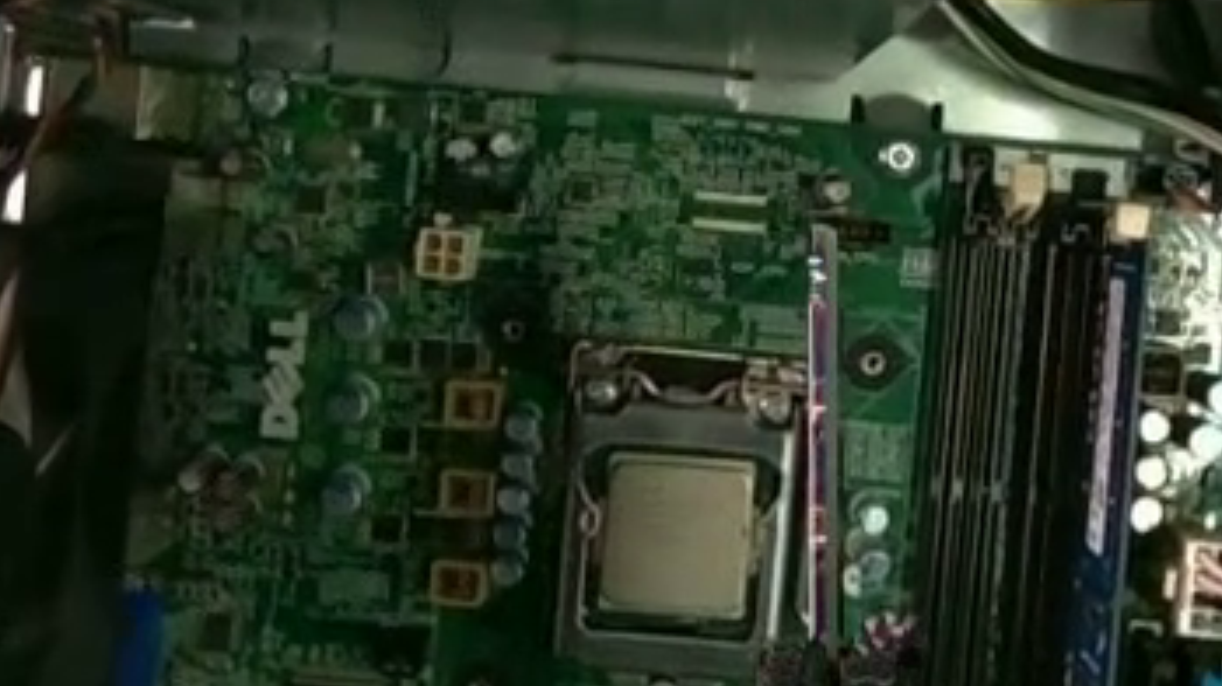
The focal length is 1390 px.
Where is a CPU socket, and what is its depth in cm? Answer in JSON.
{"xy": [677, 523], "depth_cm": 28.3}
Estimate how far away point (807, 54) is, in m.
0.25
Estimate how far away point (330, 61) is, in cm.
29.9
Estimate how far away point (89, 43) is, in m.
0.24
